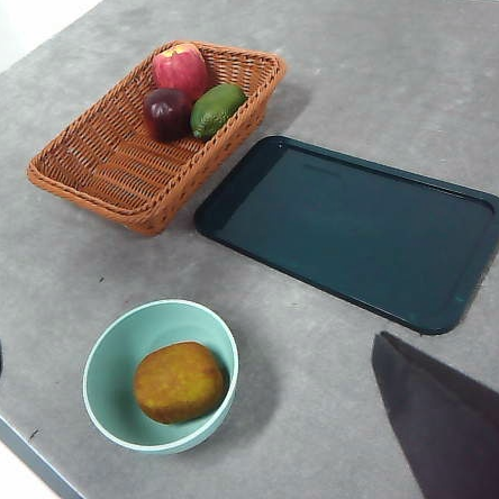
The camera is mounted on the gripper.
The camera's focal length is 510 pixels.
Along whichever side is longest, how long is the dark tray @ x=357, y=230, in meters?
About 0.269 meters.
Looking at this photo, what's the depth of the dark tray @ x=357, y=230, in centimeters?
48.4 centimeters or so.
